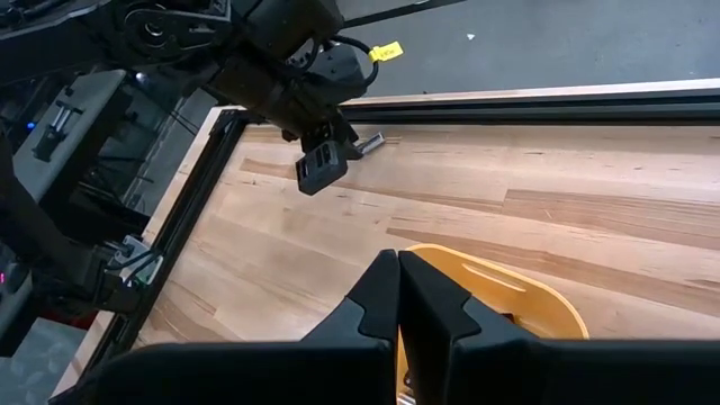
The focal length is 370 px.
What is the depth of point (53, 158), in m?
0.852
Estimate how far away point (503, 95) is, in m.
0.384
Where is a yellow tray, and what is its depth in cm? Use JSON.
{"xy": [511, 293], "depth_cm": 25.8}
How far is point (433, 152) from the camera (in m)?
0.415
